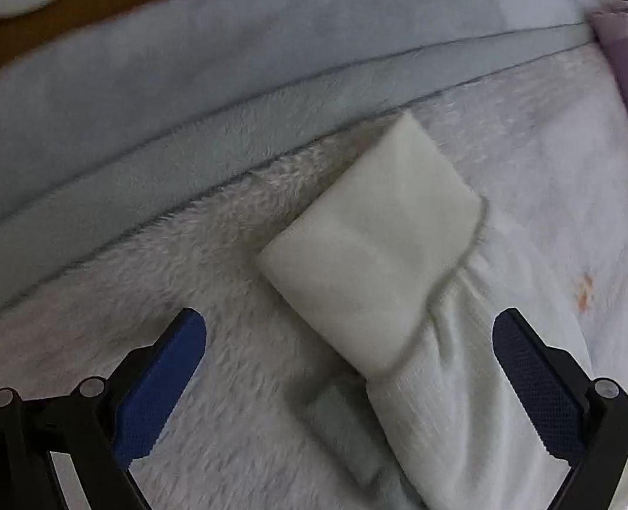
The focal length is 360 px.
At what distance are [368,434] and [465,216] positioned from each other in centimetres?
10.7

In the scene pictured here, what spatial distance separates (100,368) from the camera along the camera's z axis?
0.395 ft

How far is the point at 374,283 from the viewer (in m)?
0.136

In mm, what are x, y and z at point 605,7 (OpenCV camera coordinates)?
(421, -347, 302)

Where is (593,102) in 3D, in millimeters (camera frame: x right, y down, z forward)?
(283, -147, 263)

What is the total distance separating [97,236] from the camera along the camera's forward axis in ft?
0.407

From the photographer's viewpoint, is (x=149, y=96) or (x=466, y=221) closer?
(x=149, y=96)

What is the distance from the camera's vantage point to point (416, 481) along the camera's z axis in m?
0.144

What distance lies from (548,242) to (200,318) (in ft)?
0.686

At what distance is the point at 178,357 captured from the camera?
0.105m

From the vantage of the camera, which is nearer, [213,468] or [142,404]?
[142,404]

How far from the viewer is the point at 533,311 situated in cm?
17.4

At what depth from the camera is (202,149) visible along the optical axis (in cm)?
13.8

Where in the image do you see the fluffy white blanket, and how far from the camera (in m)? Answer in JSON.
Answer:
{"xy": [243, 479], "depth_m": 0.135}

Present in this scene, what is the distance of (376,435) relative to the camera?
146 mm

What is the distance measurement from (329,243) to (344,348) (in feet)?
0.134

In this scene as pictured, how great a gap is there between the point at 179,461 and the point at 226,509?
0.111ft

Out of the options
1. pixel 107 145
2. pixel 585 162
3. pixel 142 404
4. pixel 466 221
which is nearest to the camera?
pixel 142 404
